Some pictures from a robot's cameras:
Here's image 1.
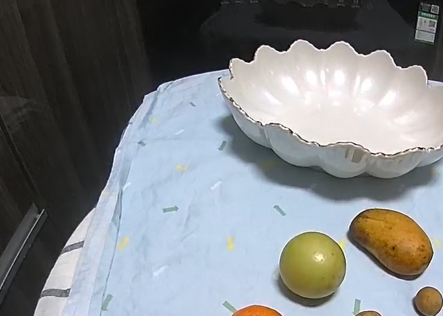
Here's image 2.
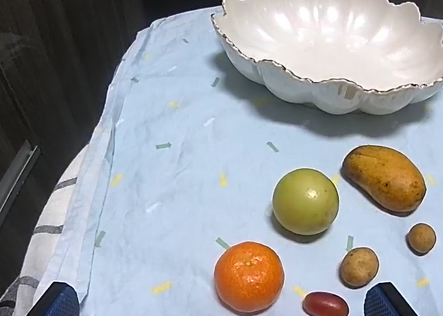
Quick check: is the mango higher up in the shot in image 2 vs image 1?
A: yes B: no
A
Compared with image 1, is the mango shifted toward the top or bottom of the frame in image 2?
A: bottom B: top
B
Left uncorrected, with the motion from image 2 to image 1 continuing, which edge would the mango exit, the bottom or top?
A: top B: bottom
B
